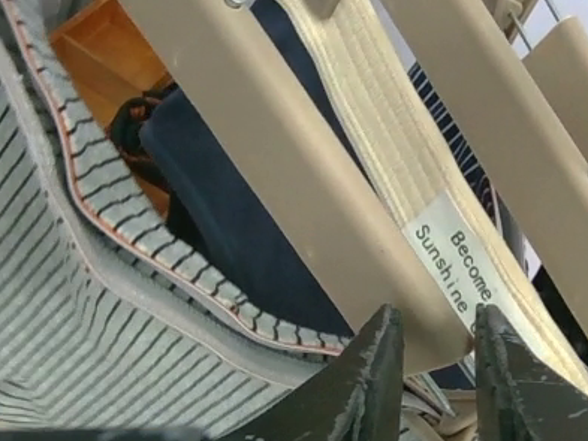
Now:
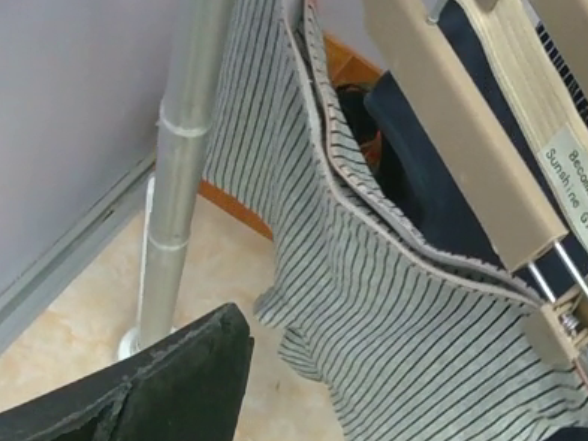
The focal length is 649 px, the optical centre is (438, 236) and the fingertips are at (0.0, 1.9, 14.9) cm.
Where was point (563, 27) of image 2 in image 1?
[442, 58]
